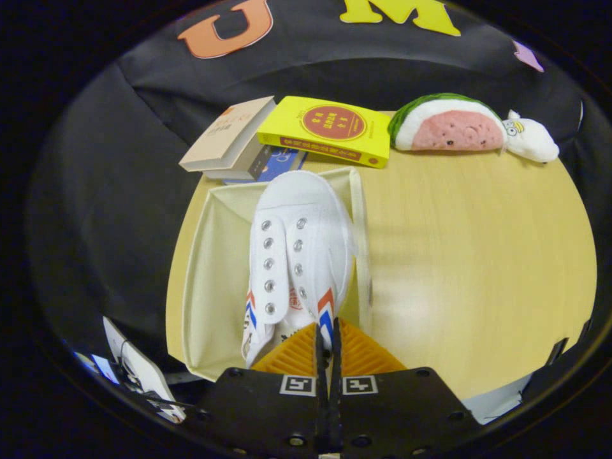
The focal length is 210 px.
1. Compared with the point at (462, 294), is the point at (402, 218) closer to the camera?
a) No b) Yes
a
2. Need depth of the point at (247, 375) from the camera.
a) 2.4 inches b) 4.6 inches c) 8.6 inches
a
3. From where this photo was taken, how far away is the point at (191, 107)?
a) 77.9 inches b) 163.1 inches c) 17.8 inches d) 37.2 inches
c
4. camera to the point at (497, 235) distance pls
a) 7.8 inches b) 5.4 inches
a
